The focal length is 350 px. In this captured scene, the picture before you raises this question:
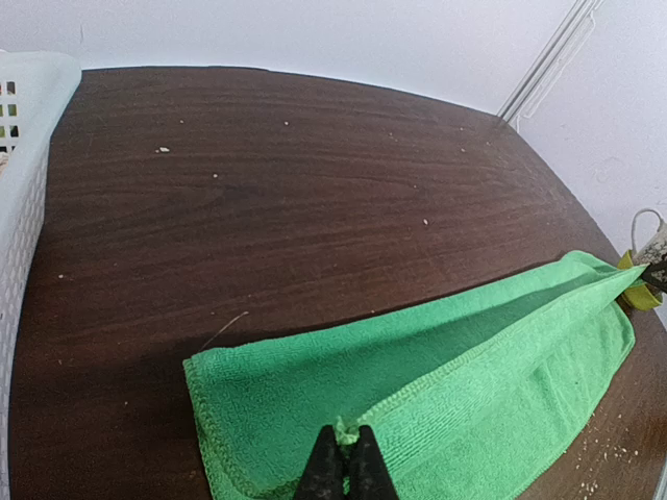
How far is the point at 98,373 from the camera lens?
0.490ft

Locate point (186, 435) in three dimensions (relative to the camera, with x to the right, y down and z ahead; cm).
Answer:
(-7.9, 8.9, 15.1)

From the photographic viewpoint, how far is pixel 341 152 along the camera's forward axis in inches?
13.94

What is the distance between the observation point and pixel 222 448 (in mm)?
148

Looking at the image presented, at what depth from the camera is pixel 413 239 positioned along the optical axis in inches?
12.31

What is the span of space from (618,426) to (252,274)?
40.2 cm

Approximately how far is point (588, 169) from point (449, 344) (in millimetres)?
675

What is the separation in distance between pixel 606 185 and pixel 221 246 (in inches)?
30.81

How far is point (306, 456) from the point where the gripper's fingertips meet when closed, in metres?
0.08

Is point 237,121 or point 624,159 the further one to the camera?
point 624,159

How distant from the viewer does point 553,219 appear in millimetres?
490

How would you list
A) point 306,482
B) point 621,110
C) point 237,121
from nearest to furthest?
1. point 306,482
2. point 237,121
3. point 621,110

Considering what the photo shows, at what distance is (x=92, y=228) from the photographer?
0.20 metres

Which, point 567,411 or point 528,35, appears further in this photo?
point 528,35

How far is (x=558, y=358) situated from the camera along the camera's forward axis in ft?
0.96

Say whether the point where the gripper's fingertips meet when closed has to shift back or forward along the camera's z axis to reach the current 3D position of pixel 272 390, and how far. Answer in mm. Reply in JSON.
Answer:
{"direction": "forward", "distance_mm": 85}

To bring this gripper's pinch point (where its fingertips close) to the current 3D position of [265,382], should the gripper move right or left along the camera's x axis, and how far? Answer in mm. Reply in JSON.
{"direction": "left", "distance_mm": 43}

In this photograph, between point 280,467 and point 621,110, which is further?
point 621,110

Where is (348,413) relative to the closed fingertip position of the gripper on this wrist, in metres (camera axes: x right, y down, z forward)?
(0.003, 0.032, 0.090)

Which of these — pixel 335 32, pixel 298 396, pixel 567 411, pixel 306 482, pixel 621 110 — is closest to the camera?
pixel 306 482

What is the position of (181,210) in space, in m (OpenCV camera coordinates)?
(-0.116, -0.036, 0.234)

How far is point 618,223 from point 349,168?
25.61 inches

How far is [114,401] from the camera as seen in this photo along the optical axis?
0.14m

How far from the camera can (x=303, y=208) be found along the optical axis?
283 mm

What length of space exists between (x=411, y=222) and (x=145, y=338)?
0.25 meters

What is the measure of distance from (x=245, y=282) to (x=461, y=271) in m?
0.20

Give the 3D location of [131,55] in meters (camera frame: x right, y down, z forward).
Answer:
(-0.262, -0.255, 0.331)
